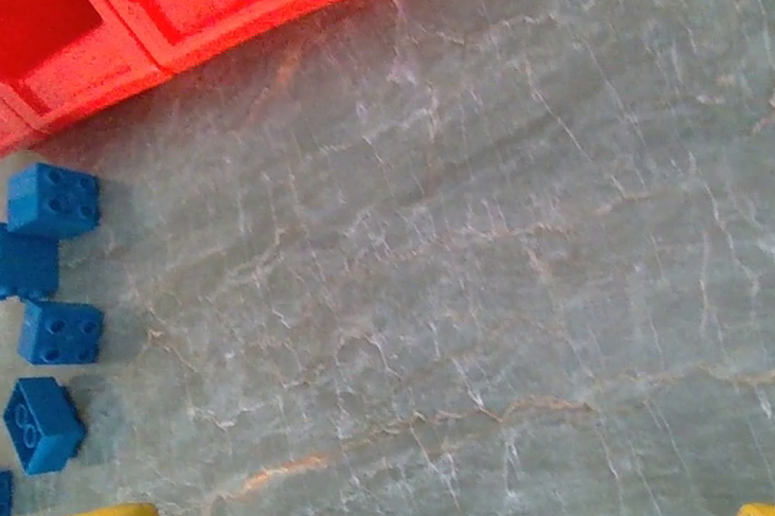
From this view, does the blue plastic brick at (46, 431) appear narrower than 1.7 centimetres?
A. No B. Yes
A.

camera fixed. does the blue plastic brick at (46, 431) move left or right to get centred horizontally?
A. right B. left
A.

